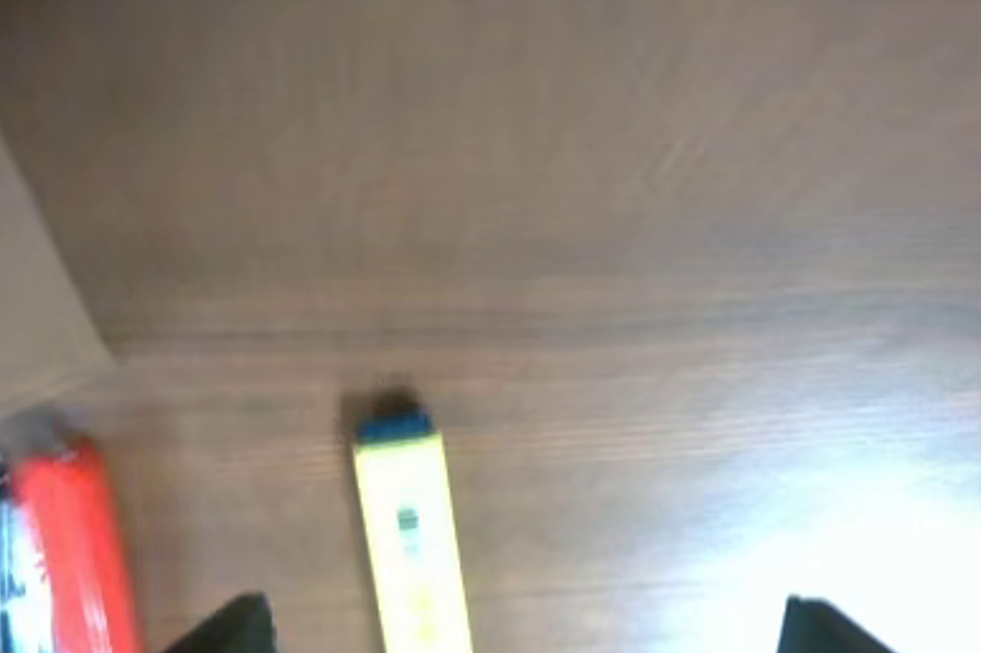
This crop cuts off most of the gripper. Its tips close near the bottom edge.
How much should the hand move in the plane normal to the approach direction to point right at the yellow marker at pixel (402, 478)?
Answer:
Left 3.9cm; down 6.8cm.
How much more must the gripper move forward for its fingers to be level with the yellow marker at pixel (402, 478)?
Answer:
13.0cm.
